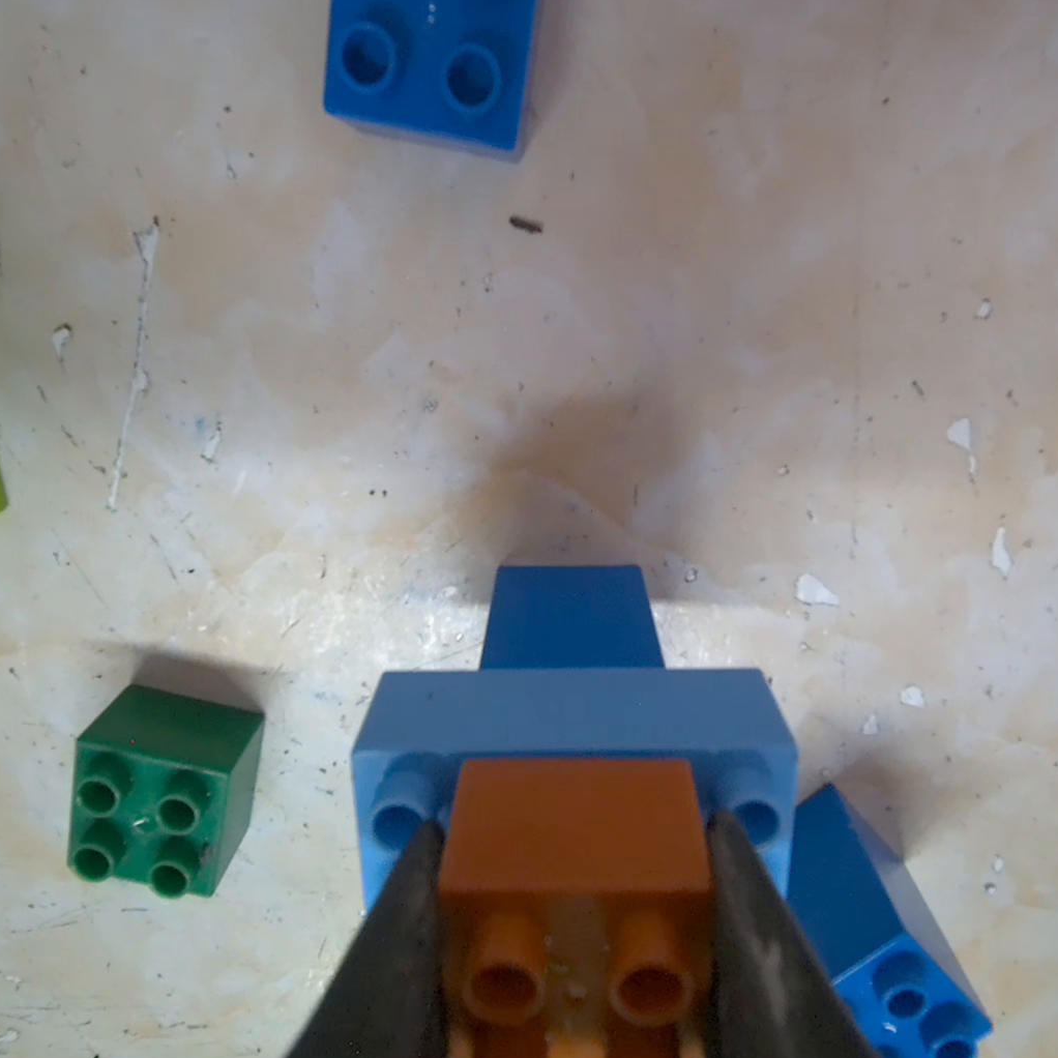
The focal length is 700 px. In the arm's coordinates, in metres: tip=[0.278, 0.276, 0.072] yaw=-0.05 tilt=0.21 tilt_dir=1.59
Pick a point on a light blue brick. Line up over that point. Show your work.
Light blue brick: at (566, 726)
Spot straight below the gripper: (573, 858)
Offset right in the picture ~ -0.001 m
Offset up in the picture ~ 0.014 m
Picture right, in the arm's axes = (cos(yaw), sin(yaw)) = (cos(-0.05), sin(-0.05)) = (0.999, -0.050)
Picture up, in the arm's axes = (-sin(yaw), cos(yaw)) = (0.050, 0.999)
Move = offset right * picture right + offset up * picture up = -0.001 * (0.999, -0.050) + 0.014 * (0.050, 0.999) = (0.000, 0.014) m
New position = tip + move = (0.278, 0.276) + (0.000, 0.014) = (0.278, 0.290) m
Distance to move = sqrt(0.000**2 + 0.014**2) = 0.014 m
Lined up already (within 0.02 m)? 0.014 < 0.02, so yes
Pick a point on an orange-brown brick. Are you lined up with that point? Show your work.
Orange-brown brick: at (571, 863)
Spot straight below the gripper: (573, 858)
Offset right in the picture ~ 0.000 m
Offset up in the picture ~ 0.012 m
Picture right, in the arm's axes = (cos(yaw), sin(yaw)) = (cos(-0.05), sin(-0.05)) = (0.999, -0.050)
Picture up, in the arm's axes = (-sin(yaw), cos(yaw)) = (0.050, 0.999)
Move = offset right * picture right + offset up * picture up = 0.000 * (0.999, -0.050) + 0.012 * (0.050, 0.999) = (0.001, 0.012) m
New position = tip + move = (0.278, 0.276) + (0.001, 0.012) = (0.279, 0.288) m
Distance to move = sqrt(0.001**2 + 0.012**2) = 0.012 m
Lined up (within 0.02 m)? 0.012 < 0.02, so yes
